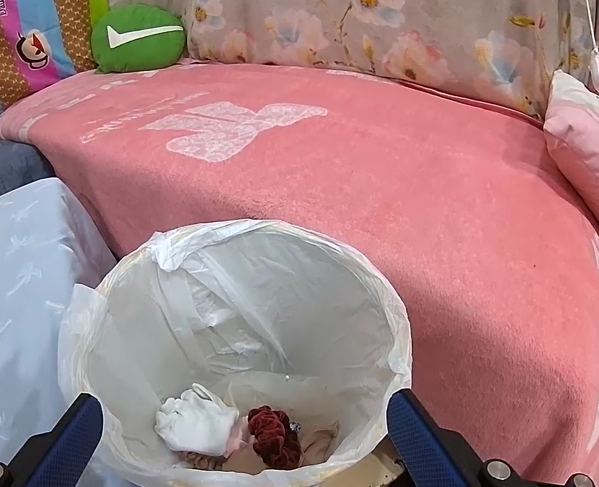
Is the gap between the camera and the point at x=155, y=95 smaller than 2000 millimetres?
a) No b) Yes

b)

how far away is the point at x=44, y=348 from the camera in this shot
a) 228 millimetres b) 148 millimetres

a)

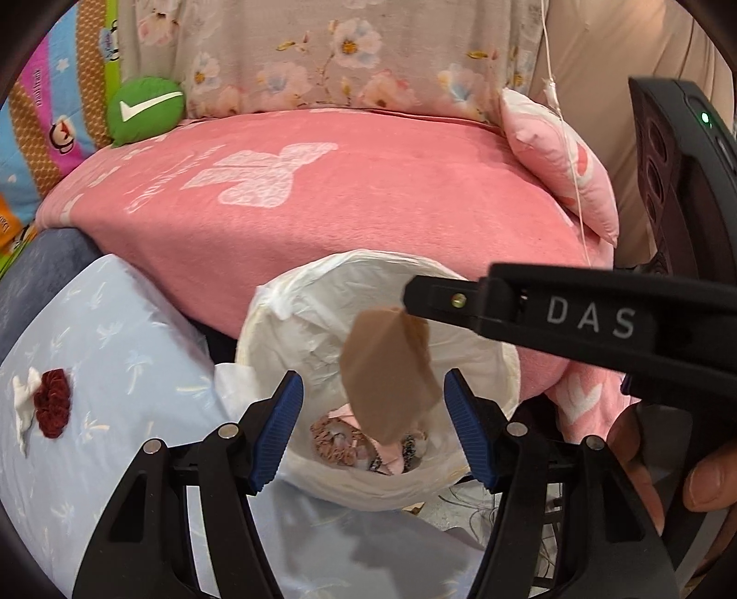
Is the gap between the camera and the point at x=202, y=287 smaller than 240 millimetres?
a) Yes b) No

b)

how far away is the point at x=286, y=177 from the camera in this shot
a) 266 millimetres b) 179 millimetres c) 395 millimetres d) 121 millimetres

c)

